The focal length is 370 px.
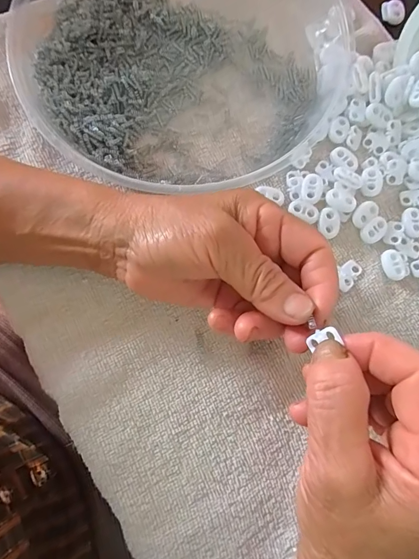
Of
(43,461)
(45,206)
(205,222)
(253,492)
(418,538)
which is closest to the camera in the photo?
(418,538)

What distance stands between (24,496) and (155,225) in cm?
25.2

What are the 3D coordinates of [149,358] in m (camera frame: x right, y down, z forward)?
(-0.039, 0.051, 0.238)

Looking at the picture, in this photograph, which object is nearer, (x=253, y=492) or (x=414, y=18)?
(x=253, y=492)

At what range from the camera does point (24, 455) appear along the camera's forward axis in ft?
1.031

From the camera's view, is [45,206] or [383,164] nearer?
[45,206]

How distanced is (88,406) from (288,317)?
0.456 feet

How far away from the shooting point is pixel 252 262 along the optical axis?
0.575 ft

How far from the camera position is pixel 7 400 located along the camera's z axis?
0.376 m

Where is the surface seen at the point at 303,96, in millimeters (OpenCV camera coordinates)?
(73, -141, 288)

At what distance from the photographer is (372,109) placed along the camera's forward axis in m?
0.283

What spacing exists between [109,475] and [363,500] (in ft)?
0.494

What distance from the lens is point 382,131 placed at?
28.5cm

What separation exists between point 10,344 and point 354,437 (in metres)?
0.391

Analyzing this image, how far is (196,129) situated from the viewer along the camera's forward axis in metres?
0.279

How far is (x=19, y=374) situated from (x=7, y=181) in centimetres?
27.1

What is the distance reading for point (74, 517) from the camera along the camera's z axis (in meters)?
0.331

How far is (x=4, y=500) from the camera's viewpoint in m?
0.241

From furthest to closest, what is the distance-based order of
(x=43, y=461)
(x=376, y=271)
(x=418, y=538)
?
(x=43, y=461) > (x=376, y=271) > (x=418, y=538)

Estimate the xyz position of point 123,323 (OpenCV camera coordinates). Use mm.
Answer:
(-57, 29, 243)

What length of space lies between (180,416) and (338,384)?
12.0 cm

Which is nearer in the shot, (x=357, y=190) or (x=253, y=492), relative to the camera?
(x=253, y=492)

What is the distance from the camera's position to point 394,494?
0.133 m
